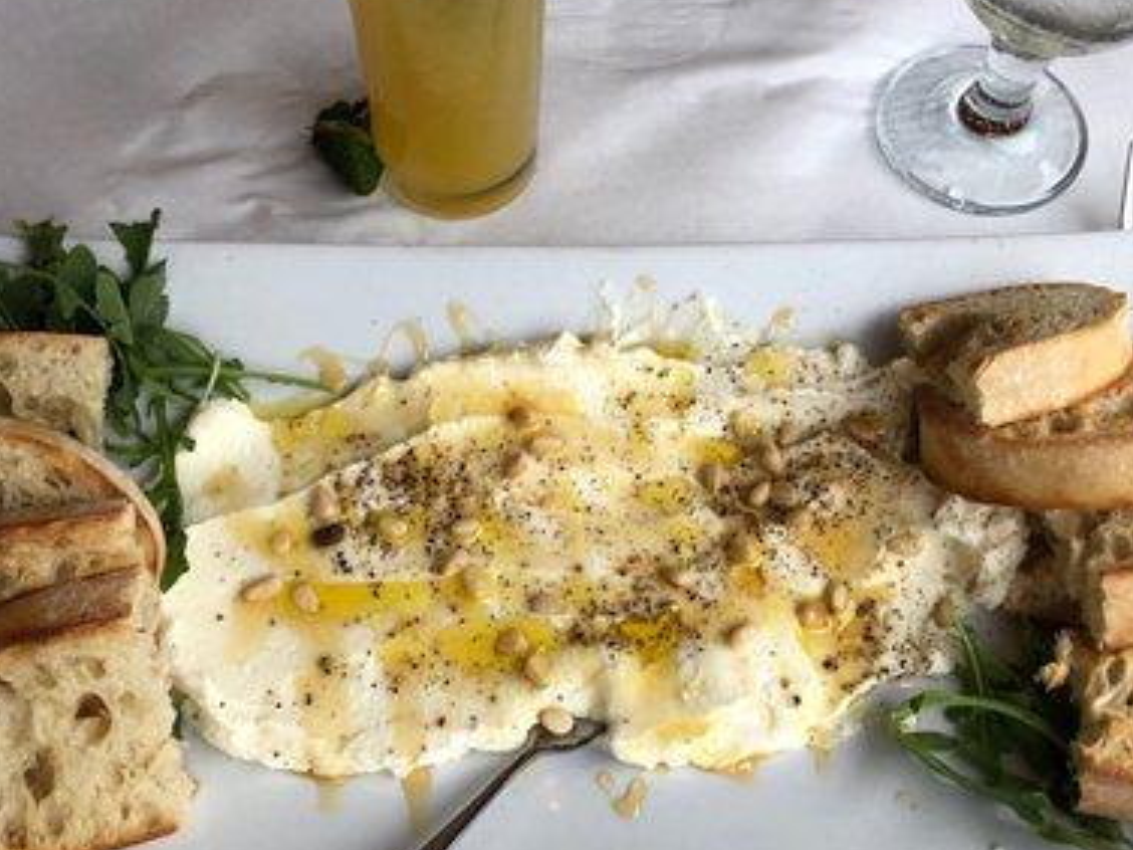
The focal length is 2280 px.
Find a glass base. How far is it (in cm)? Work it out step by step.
Pixel: (968, 152)
Opposite edges: (878, 107), (1077, 173)
Span in the image = √((1077 − 878)² + (173 − 107)²) = 210 px
Physical span ≈ 6.7 cm
Distance from the camera = focal length × physical span / span in the image = 2280 × 6.7 / 210 = 72.7 cm
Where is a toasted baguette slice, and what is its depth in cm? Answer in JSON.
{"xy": [1113, 444], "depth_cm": 60.9}
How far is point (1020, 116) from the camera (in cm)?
72.7
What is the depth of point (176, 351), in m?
0.642
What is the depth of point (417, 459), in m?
0.641
